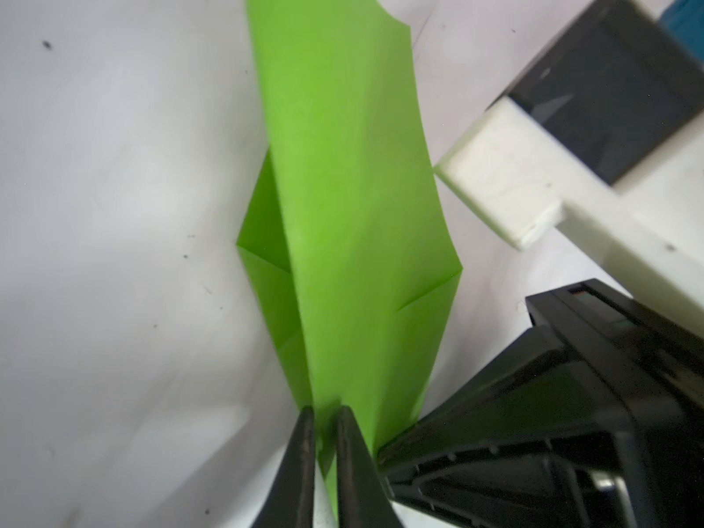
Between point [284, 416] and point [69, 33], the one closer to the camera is point [69, 33].
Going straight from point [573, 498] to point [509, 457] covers 0.02 m.
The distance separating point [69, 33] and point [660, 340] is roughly 0.18 m.
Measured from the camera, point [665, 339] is 0.09 m away.
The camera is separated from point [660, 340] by 0.09 m.
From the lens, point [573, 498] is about 0.10 m away.
